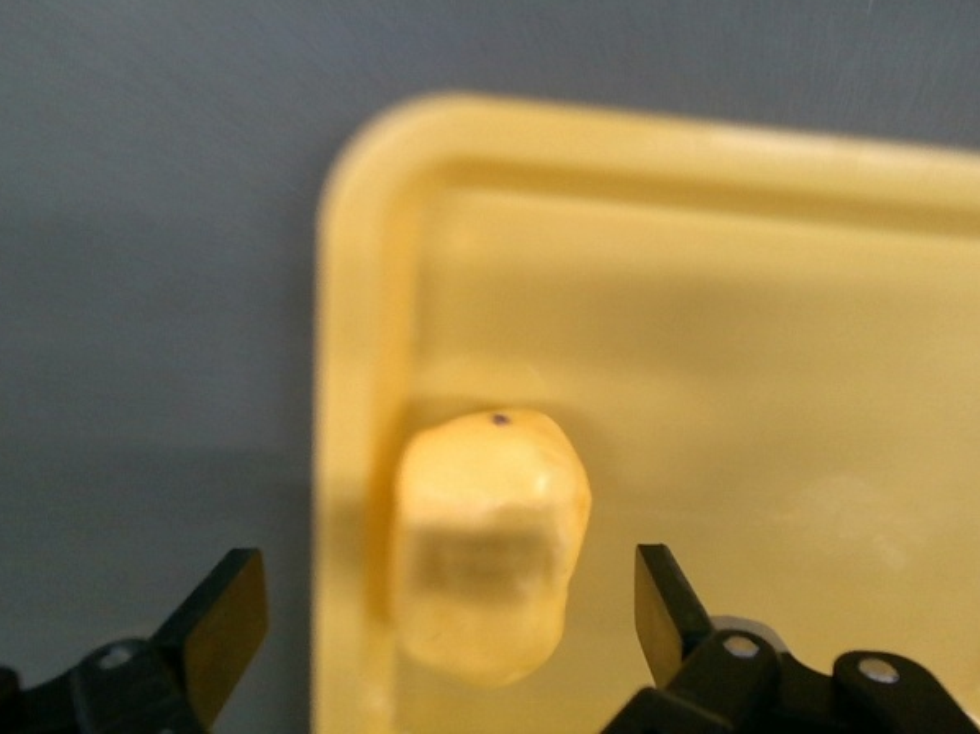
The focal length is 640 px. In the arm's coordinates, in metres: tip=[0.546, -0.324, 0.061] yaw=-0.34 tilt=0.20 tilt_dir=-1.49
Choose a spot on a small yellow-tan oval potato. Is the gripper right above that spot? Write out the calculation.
Small yellow-tan oval potato: pixel (492, 536)
Where the gripper would land: (450, 556)
Error right in the picture ≈ 0.012 m
Error up in the picture ≈ 0.005 m
Picture right, in the arm's axes = (cos(yaw), sin(yaw)) = (cos(-0.34), sin(-0.34)) = (0.943, -0.333)
Picture up, in the arm's axes = (-sin(yaw), cos(yaw)) = (0.333, 0.943)
Move = error right * picture right + error up * picture up = 0.012 * (0.943, -0.333) + 0.005 * (0.333, 0.943) = (0.013, 0.001) m
Goal = tip + move = (0.546, -0.324) + (0.013, 0.001) = (0.559, -0.323) m
Distance to move = sqrt(0.013^2 + 0.001^2) = 0.013 m
Lined up (within 0.02 m)? 0.013 < 0.02, so yes
